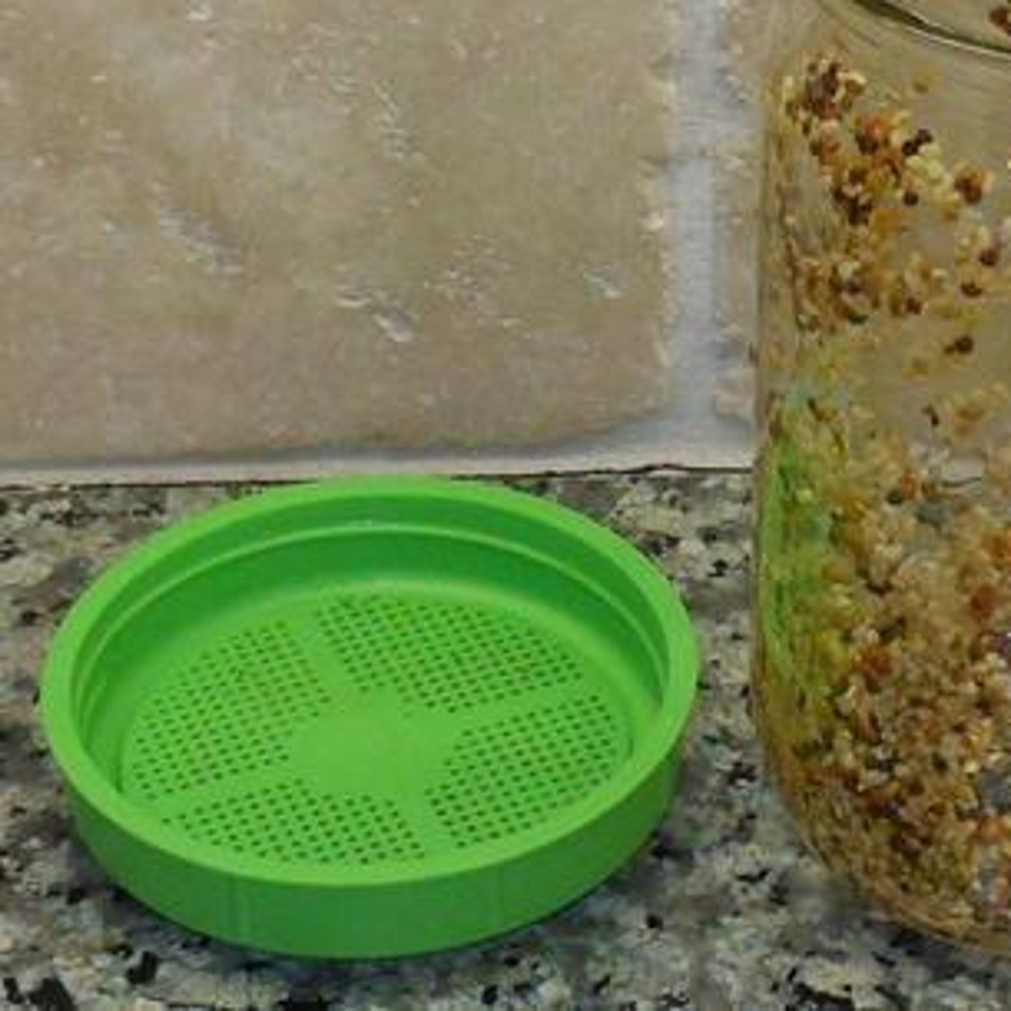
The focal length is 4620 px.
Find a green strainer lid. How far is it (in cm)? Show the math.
Position in the image: (369, 717)
Endpoints: (51, 744), (694, 684)
Size in pixels = √((694 − 51)² + (744 − 684)²) = 646 px
Real size ≈ 9.3 cm
Depth = focal length × real size / size in pixels = 4620 × 9.3 / 646 = 66.5 cm
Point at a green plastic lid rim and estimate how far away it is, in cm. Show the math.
Position in the image: (366, 876)
Endpoints: (41, 704), (697, 671)
Size in pixels = √((697 − 41)² + (704 − 671)²) = 657 px
Real size ≈ 9.1 cm
Depth = focal length × real size / size in pixels = 4620 × 9.1 / 657 = 64.0 cm
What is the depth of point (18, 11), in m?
0.68
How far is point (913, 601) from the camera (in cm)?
62.7
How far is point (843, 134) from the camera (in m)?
0.62
